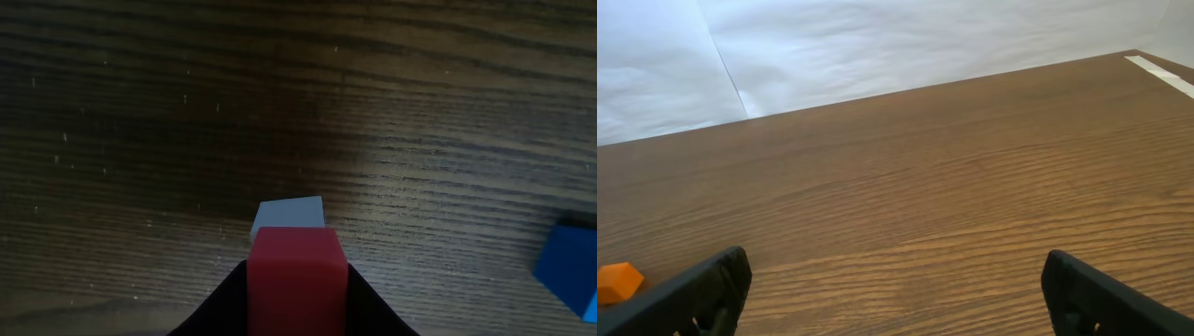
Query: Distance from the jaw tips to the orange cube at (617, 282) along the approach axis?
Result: 12.7 centimeters
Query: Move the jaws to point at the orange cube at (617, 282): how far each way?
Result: 26.8 centimeters to the left / 15.7 centimeters down
